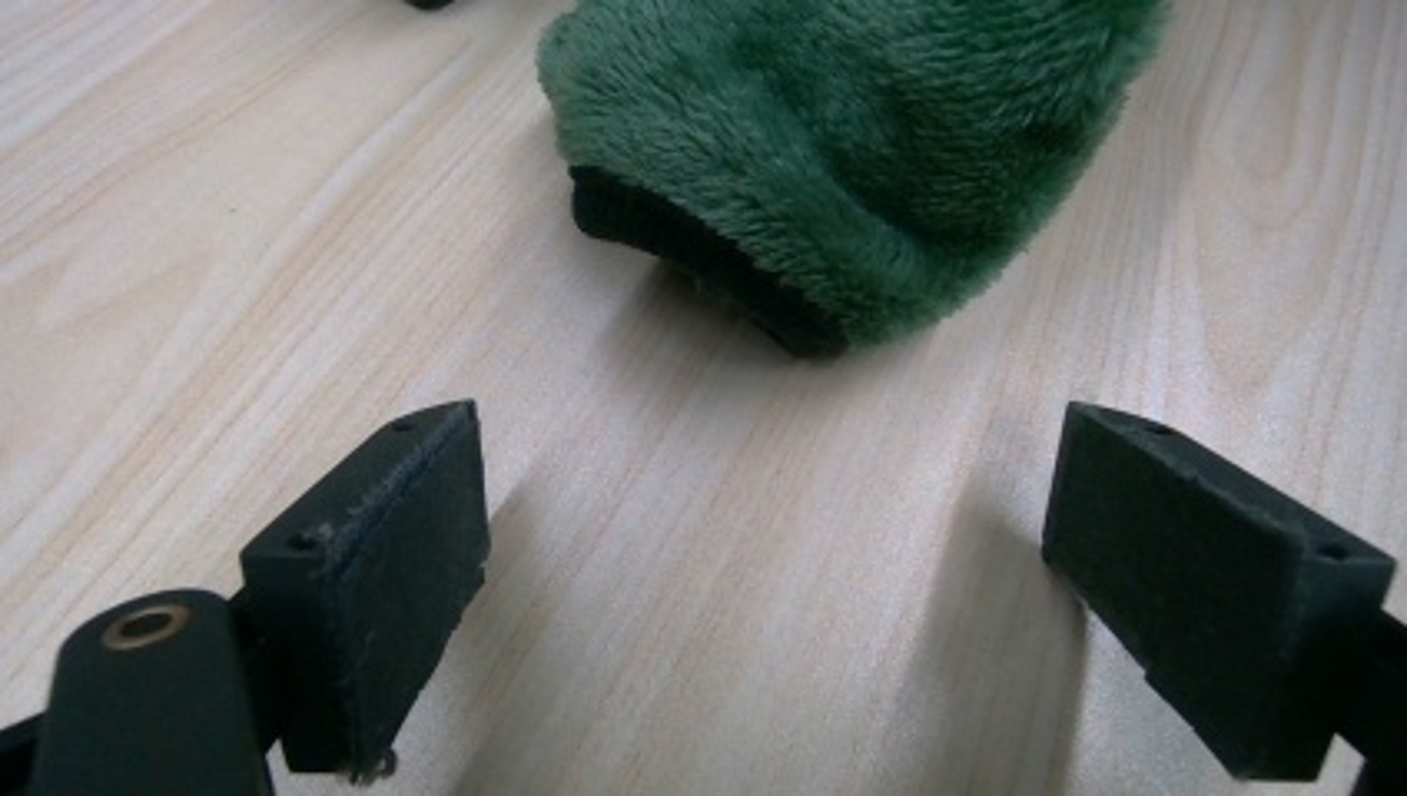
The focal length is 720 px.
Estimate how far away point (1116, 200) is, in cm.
13.5
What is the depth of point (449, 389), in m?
0.116
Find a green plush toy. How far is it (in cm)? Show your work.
Position in the image: (827, 147)
Edge pixels: (572, 177), (1073, 177)
Size in pixels = 1073 - 572 = 501 px
True size ~ 6.3 cm
Depth = focal length * true size / size in pixels = 720 * 6.3 / 501 = 9.1 cm
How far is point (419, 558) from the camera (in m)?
0.073
